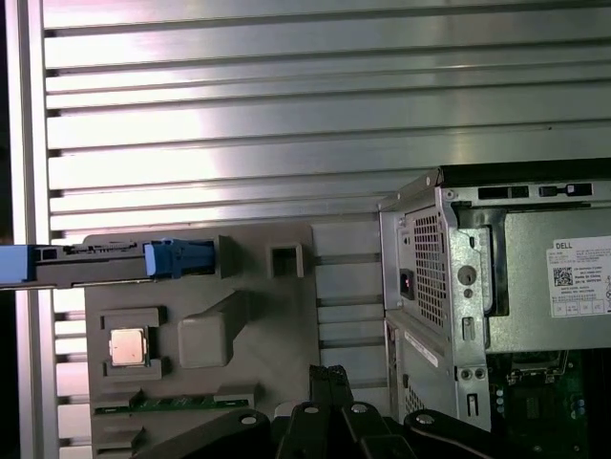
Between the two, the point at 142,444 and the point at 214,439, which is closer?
the point at 214,439

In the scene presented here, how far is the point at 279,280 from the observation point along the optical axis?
355mm

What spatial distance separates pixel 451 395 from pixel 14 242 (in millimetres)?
402

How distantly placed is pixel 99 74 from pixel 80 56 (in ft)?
0.085

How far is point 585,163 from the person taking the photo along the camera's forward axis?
19.4 centimetres

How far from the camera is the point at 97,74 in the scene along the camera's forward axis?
0.367 meters

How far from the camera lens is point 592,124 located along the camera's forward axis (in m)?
0.364

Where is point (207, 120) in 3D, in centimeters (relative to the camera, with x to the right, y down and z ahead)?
(-9.5, -10.9, 36.6)

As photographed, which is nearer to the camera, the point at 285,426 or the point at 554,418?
the point at 285,426

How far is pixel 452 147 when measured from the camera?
0.364 m

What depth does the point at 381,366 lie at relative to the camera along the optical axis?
35.7 cm

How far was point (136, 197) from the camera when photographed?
36.4 centimetres

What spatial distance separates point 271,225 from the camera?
0.359m

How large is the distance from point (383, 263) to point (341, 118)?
0.475 feet

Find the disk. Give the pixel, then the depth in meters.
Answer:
(96,263), 0.206 meters

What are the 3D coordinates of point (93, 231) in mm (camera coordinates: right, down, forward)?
(-206, -2, 364)

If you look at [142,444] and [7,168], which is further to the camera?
[7,168]

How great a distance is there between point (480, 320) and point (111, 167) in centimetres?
34.6
